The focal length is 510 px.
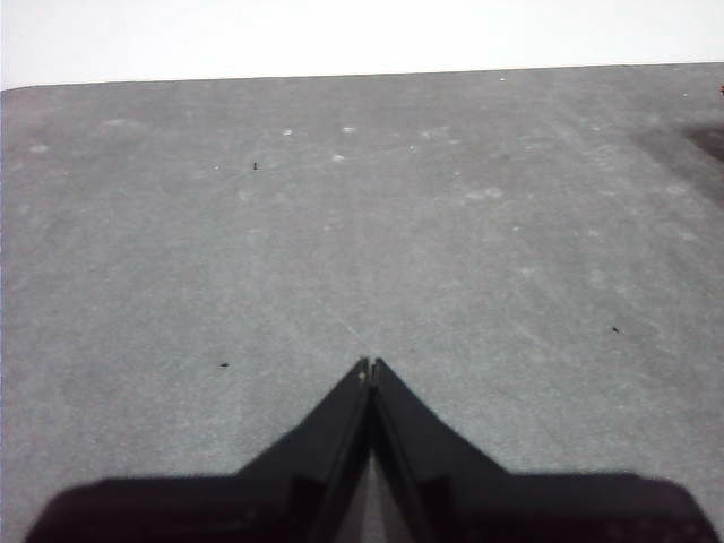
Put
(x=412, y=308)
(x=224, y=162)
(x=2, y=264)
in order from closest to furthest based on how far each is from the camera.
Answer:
(x=412, y=308) < (x=2, y=264) < (x=224, y=162)

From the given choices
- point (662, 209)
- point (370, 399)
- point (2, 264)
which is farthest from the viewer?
point (662, 209)

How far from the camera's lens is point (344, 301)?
1.026 ft

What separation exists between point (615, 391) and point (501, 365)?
56 mm

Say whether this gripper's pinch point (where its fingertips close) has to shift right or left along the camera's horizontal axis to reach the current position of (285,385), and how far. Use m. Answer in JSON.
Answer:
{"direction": "left", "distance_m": 0.043}

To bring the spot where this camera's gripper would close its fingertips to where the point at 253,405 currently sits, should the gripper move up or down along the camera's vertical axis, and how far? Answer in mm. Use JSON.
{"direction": "down", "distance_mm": 38}

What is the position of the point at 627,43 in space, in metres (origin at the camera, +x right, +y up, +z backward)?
(0.350, 0.312, -0.704)

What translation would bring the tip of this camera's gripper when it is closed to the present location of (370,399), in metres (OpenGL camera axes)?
(0.000, -0.001, 0.022)

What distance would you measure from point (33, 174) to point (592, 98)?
59.1 cm

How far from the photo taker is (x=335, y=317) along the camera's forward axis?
0.988 feet

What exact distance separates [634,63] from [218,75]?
569 mm

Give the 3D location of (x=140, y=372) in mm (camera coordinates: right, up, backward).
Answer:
(-118, -52, -266)

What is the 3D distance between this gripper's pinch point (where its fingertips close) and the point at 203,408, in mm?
146

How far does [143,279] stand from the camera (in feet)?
1.080

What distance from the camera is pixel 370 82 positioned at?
2.174 ft

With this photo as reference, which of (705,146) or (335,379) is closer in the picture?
(335,379)

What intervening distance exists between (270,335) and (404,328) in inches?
2.97

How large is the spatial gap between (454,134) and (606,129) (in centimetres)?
16.0

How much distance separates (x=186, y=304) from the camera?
310mm

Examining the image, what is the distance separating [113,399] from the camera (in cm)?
25.2

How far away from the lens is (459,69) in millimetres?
698

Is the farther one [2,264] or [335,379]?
[2,264]

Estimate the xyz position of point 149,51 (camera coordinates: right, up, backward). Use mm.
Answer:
(-273, 273, -639)

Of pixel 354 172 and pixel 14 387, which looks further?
pixel 354 172

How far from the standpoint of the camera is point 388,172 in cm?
45.4

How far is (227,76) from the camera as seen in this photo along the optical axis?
66.7cm

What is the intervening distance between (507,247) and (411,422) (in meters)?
0.285
